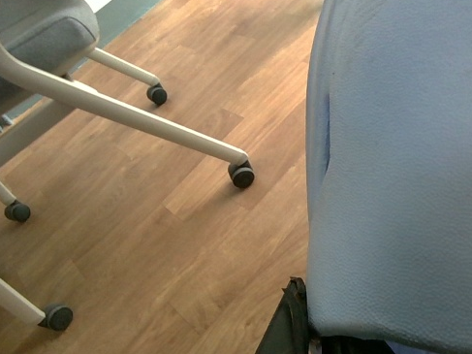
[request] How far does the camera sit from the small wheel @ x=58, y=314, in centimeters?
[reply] That's 74.7 cm.
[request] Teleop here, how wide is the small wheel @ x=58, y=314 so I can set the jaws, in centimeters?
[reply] 5.1 cm, roughly.
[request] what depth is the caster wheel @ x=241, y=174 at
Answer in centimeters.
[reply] Roughly 76.1 cm.
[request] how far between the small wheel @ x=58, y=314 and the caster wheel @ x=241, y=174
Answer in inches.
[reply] About 17.7 in, straight-line.
